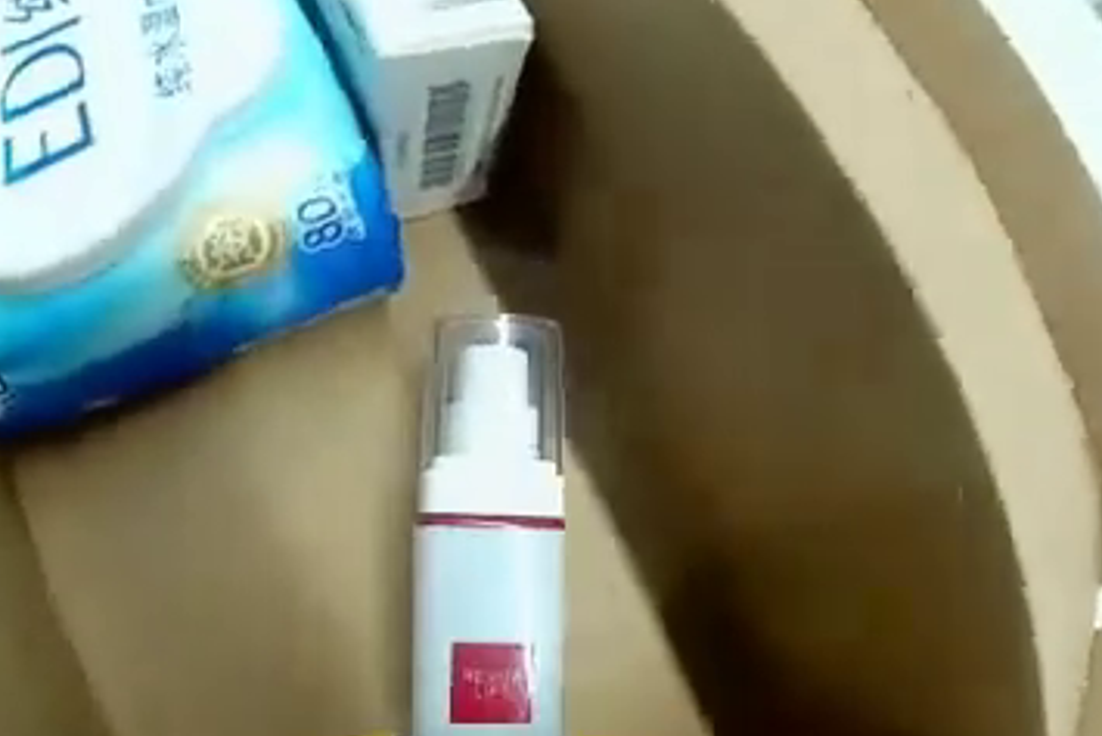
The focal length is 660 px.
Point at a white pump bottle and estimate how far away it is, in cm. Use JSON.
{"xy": [479, 594], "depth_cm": 9.6}
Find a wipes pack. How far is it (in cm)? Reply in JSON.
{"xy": [122, 128], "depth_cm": 8.6}
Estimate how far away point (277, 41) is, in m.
0.093
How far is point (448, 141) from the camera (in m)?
0.122
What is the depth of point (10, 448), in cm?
13.0
